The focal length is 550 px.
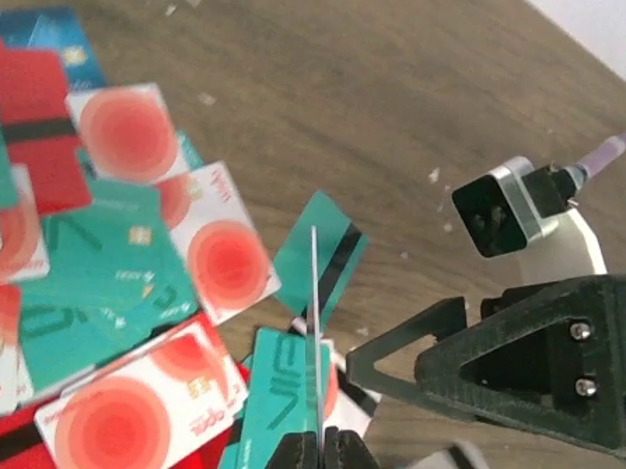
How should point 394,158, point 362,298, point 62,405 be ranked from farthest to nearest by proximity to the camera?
1. point 394,158
2. point 362,298
3. point 62,405

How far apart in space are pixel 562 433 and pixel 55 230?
9.30 inches

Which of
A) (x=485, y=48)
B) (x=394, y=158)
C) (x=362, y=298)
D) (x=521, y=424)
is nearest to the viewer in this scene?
(x=521, y=424)

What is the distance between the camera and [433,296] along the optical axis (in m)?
0.426

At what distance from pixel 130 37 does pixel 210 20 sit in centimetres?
6.0

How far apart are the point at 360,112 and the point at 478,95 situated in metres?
0.172

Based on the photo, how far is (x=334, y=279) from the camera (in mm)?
369

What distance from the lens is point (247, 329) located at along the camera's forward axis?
320 mm

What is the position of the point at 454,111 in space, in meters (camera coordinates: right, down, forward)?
(0.130, -0.112, 0.507)

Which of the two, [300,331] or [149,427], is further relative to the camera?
[300,331]

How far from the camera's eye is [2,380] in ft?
0.758

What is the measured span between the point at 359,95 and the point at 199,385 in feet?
0.840

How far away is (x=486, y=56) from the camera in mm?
567

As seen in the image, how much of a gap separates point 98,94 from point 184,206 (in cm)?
7.5

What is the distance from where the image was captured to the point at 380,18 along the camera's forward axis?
1.554ft

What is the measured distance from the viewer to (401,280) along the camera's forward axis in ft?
1.338

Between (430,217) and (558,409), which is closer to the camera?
(558,409)

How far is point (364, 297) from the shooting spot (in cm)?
38.2

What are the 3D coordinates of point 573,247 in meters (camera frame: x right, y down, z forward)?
(0.122, 0.006, 0.255)

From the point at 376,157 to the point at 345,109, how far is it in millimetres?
43

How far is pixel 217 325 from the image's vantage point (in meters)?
0.309

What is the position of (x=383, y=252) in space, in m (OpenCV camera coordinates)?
(0.052, 0.014, 0.404)

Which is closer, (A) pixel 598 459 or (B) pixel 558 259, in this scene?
(B) pixel 558 259
